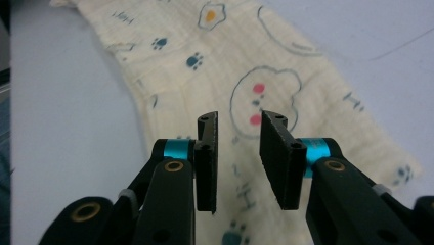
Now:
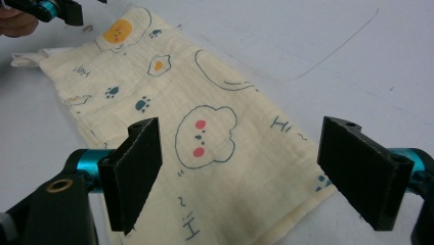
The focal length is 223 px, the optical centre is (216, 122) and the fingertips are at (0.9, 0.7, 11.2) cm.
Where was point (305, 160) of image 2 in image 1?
[381, 146]
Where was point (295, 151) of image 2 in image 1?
[371, 132]
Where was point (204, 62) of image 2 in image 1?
[268, 19]
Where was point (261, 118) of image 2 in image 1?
[333, 87]
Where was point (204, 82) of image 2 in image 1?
[266, 40]
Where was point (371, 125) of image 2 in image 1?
out of view
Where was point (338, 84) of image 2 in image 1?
[419, 74]
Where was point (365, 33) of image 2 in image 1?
out of view
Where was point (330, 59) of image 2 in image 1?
[412, 45]
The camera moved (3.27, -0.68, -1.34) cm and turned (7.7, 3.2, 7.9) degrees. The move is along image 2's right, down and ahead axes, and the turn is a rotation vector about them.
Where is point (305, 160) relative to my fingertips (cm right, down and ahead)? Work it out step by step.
In image 1: (381, 146)
Lens distortion: small
With the camera's turn undone = (381, 146) rotated by (-7.7, -3.2, -7.9) degrees = (369, 153)
Shift in x = 369 − 305 = 64 px
Pixels from centre = 369 − 216 = 153 px
Depth = (focal length × move right − pixels from centre × move ahead) ÷ shift = (223 × 3.27 − 153 × (-1.34)) ÷ 64 = (729.21 − (-205.02)) ÷ 64 = 934.23 ÷ 64 = 14.6 cm
Right of the camera = (x − centre x) × depth ÷ focal length = (305 − 216) × 14.6 ÷ 223 = 5.8 cm
Down from the camera = (y − centre y) × depth ÷ focal length = (160 − 122) × 14.6 ÷ 223 = 2.5 cm
From the fingertips = (right, down, depth) − fingertips = (5.8, 2.5, 14.6) − (0.9, 0.7, 11.2) = (4.9, 1.8, 3.4) cm
Would closing now pinch that exact spot? no
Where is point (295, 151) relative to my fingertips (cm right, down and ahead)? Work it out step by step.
In image 1: (371, 132)
Lens distortion: small
With the camera's turn undone = (371, 132) rotated by (-7.7, -3.2, -7.9) degrees = (356, 141)
Shift in x = 356 − 295 = 61 px
Pixels from centre = 356 − 216 = 140 px
Depth = (focal length × move right − pixels from centre × move ahead) ÷ shift = (223 × 3.27 − 140 × (-1.34)) ÷ 61 = (729.21 − (-187.6)) ÷ 61 = 916.81 ÷ 61 = 15.0 cm
Right of the camera = (x − centre x) × depth ÷ focal length = (295 − 216) × 15.0 ÷ 223 = 5.3 cm
Down from the camera = (y − centre y) × depth ÷ focal length = (151 − 122) × 15.0 ÷ 223 = 2.0 cm
From the fingertips = (right, down, depth) − fingertips = (5.3, 2.0, 15.0) − (0.9, 0.7, 11.2) = (4.4, 1.3, 3.8) cm
Would closing now pinch that exact spot? no
